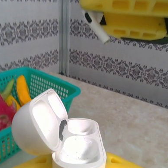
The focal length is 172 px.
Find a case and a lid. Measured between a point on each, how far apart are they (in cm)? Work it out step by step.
Case: at (79, 166), depth ≈ 6.0 cm
Lid: at (34, 123), depth ≈ 5.8 cm
Offset in the image plane ≈ 2.2 cm
Depth offset = 6.0 - 5.8 = 0.2 cm
Total distance = √(offset in the image plane² + depth offset²) = √(2.2² + 0.2²) = 2.2 cm
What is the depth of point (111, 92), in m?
0.678
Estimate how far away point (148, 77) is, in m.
0.665
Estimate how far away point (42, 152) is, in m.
0.063
